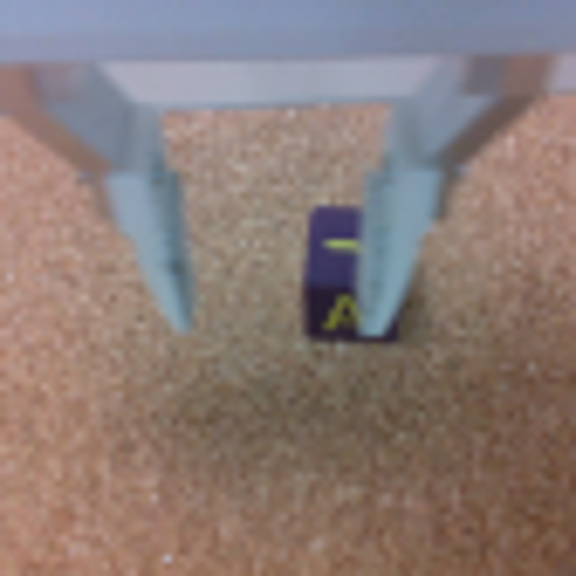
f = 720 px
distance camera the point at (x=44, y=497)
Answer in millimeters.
236 millimeters
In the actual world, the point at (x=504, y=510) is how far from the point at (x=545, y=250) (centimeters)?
11 centimeters
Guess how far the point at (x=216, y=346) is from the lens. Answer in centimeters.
27 centimeters
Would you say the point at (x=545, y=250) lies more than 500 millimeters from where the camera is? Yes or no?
no
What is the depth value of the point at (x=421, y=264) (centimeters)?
29 centimeters
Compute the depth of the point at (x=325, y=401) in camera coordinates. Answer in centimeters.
25 centimeters
